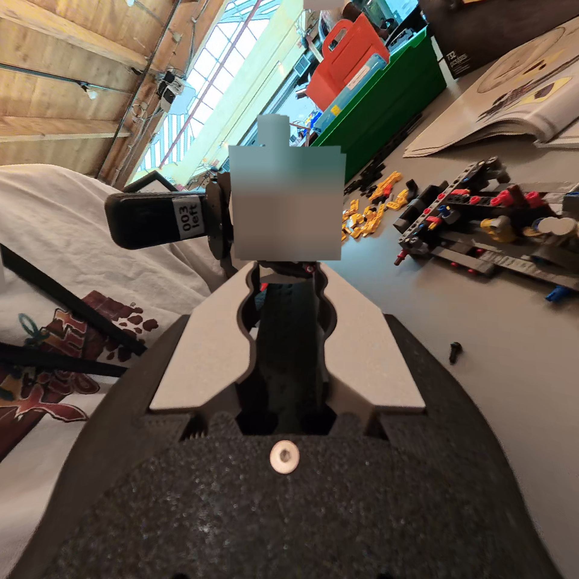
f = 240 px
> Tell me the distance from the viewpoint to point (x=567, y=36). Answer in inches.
10.4 in
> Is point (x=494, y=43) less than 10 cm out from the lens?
Nope
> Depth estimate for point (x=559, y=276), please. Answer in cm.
12.6 cm
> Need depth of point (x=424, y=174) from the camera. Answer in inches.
12.5 in
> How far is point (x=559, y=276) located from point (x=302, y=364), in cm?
18.1 cm
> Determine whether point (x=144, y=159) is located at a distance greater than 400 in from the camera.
Nope
